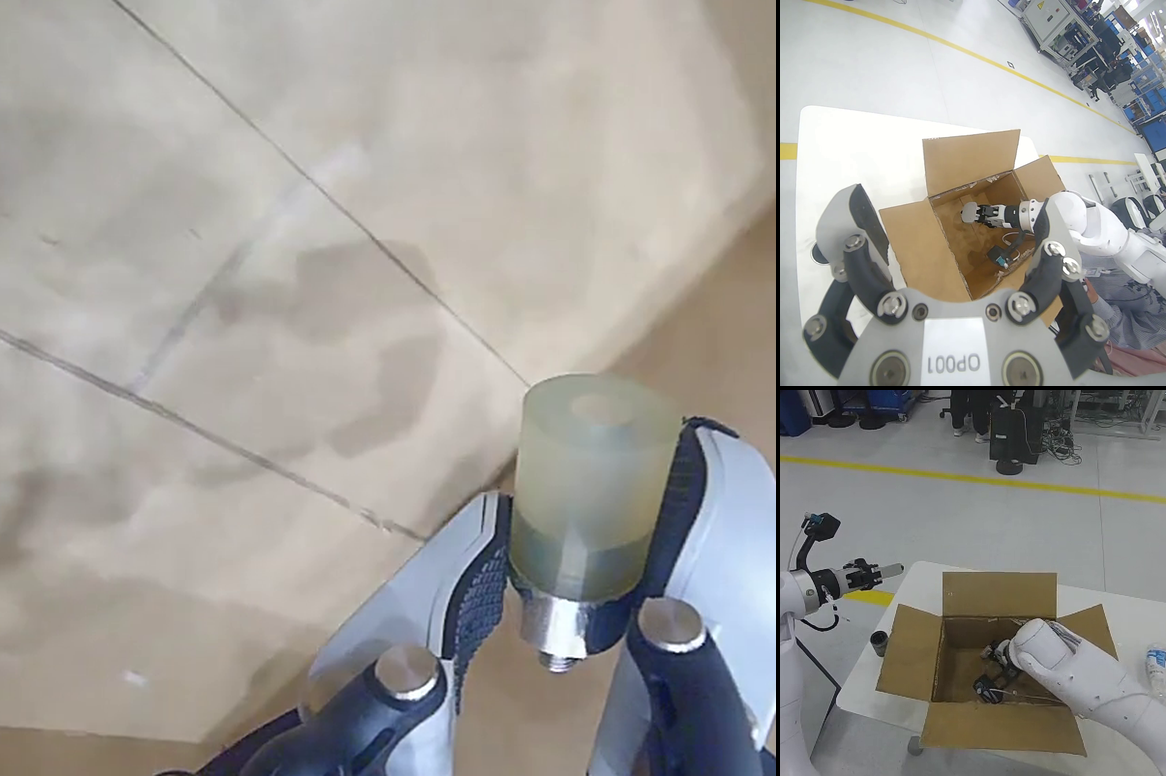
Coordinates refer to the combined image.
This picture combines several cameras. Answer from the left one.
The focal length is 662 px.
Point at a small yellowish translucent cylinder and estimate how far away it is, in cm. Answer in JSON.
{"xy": [587, 483], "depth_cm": 9.9}
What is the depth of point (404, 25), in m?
0.127
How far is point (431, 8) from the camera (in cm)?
12.7
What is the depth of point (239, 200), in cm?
13.3
